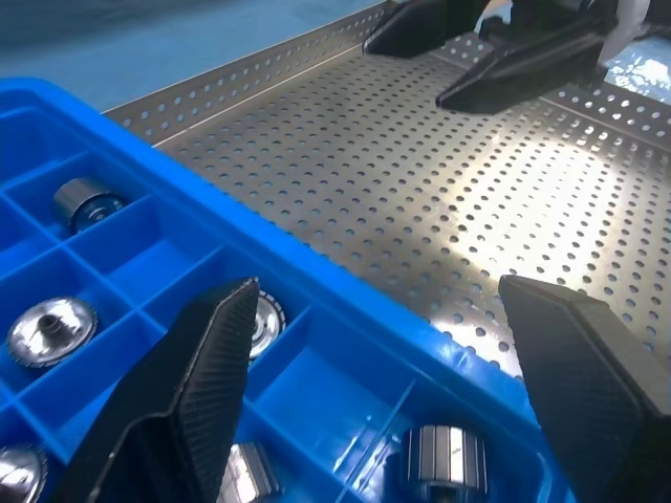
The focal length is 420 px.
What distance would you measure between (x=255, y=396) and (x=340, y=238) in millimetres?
123

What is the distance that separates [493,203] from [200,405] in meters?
0.30

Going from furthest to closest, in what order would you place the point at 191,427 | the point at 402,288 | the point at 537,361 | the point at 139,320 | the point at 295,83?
the point at 295,83, the point at 402,288, the point at 139,320, the point at 537,361, the point at 191,427

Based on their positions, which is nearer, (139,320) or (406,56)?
(139,320)

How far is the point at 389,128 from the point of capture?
371 millimetres

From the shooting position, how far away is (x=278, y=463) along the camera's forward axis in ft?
0.54

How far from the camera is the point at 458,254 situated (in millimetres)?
280

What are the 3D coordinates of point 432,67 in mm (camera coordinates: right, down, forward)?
(108, -207, 458)

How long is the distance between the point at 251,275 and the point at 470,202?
0.635 ft

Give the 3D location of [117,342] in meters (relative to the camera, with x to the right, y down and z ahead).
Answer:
(-0.092, 0.038, 0.173)

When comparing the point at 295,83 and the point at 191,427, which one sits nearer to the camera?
the point at 191,427

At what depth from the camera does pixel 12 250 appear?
21.9 cm

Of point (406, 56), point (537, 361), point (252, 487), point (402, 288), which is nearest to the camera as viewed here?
point (537, 361)

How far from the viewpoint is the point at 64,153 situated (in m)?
0.24

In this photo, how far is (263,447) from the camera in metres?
0.17

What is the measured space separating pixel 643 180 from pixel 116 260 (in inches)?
17.07

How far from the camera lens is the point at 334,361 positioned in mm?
200

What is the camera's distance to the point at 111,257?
8.41 inches

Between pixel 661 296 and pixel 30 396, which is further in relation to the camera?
pixel 661 296

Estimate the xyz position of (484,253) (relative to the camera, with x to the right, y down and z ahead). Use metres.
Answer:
(0.103, 0.000, 0.284)

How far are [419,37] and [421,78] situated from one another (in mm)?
250

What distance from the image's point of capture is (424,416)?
0.18 m

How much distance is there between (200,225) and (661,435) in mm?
188
